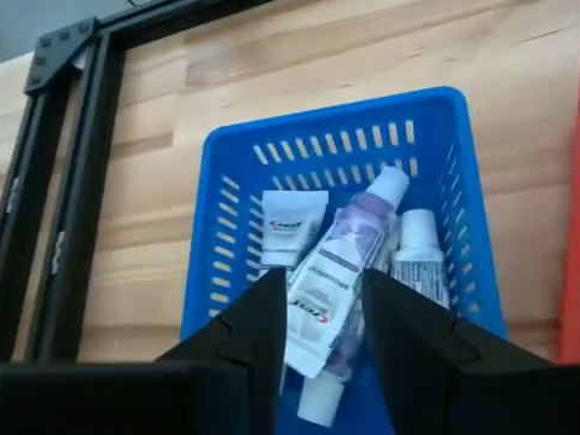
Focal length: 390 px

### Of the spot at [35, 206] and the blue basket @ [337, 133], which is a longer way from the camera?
the spot at [35, 206]

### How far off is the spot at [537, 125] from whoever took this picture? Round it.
approx. 0.19 m

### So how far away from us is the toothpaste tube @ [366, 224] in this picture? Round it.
approx. 0.18 m

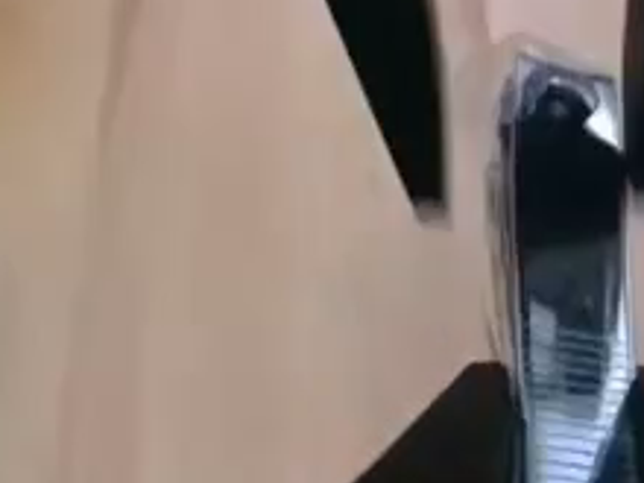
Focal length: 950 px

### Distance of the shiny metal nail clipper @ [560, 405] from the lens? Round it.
approx. 0.10 m

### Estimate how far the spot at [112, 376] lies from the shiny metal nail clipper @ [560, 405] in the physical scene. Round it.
approx. 0.12 m

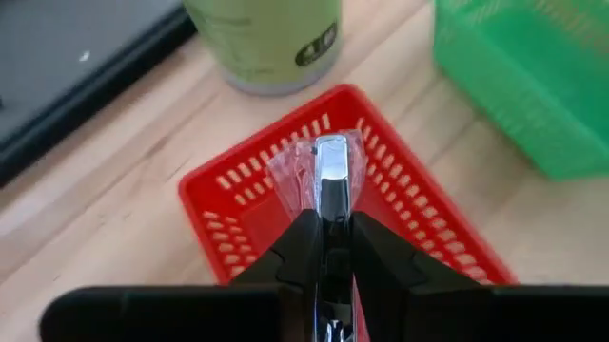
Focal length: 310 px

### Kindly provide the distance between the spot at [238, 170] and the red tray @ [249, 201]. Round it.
approx. 0.03 m

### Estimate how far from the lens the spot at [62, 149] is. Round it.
approx. 0.25 m

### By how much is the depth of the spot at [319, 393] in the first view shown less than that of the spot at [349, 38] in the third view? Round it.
0.10 m

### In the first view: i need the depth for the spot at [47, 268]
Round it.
approx. 0.24 m

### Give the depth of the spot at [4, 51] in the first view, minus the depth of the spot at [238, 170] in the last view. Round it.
1.92 m

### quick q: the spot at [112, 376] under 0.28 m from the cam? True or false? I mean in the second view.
true

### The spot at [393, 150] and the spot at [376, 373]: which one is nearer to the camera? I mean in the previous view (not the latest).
the spot at [393, 150]

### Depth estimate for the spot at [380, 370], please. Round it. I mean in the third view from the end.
approx. 0.09 m

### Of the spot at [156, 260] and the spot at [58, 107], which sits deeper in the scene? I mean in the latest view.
the spot at [58, 107]

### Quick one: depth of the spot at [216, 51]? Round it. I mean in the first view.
approx. 0.29 m

